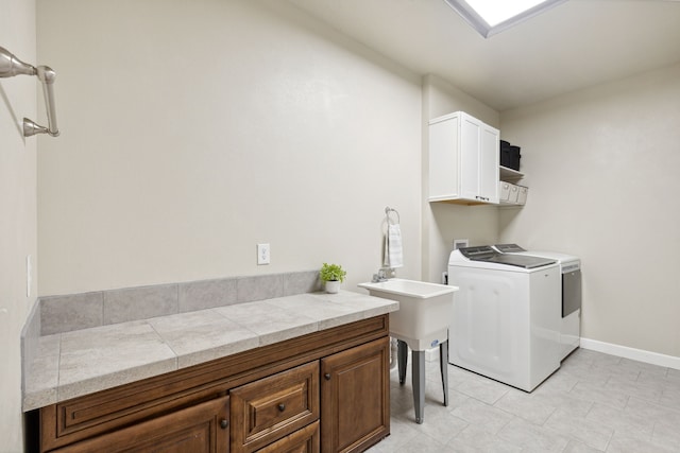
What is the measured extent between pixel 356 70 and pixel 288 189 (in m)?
1.12

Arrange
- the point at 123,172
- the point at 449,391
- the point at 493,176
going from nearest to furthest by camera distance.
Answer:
the point at 123,172
the point at 449,391
the point at 493,176

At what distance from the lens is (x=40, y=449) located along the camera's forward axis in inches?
34.4

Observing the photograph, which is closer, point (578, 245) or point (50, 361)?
point (50, 361)

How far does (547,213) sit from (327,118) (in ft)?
9.03

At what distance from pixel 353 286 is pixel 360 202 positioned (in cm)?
63

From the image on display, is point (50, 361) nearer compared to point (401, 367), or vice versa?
point (50, 361)

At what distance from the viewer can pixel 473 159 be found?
2887mm

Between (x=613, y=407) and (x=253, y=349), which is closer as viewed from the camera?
(x=253, y=349)

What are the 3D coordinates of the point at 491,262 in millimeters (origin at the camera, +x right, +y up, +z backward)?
(1223, -292, -2645)

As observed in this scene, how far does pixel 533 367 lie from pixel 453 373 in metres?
0.60

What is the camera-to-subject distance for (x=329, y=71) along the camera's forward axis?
2.26 metres

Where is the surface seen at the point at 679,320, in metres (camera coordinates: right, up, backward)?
(2.93, -0.82, -2.83)

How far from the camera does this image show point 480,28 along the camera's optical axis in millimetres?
2328

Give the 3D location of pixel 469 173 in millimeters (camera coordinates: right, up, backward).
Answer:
(1116, 459, -2830)

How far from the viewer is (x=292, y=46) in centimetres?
205

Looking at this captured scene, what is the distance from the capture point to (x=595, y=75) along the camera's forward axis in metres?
3.05

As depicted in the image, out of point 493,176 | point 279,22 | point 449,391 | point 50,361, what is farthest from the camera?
point 493,176

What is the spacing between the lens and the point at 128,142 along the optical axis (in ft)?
4.79

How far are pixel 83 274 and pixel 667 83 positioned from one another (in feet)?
14.7

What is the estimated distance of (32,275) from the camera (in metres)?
1.13

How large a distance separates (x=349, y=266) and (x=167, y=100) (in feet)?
4.93

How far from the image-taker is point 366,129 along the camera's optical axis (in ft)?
8.21
